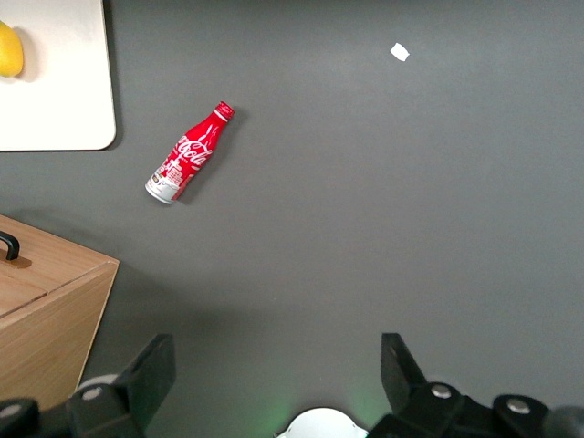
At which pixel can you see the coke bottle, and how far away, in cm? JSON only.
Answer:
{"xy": [189, 152], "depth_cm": 54.6}

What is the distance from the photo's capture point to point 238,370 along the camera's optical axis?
67.1cm

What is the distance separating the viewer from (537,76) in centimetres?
58.4

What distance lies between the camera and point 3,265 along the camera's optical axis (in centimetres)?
48.3

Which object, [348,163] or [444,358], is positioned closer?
[348,163]

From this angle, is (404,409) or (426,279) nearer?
(404,409)

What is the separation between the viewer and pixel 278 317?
0.652 meters

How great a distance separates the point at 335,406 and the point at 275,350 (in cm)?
16.8

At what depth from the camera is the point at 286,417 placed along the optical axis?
690 mm

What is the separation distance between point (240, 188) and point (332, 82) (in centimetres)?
23.6

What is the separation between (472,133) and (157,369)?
0.624m

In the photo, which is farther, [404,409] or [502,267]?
[502,267]

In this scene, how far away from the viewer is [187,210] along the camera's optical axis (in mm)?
616

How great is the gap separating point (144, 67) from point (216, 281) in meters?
0.384

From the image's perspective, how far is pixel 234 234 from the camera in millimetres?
624

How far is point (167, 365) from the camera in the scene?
0.136 m

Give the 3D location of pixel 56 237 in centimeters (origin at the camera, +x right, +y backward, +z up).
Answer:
(-42.0, -61.0, -3.2)

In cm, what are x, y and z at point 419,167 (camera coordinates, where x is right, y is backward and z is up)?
(21.3, -60.8, 9.0)
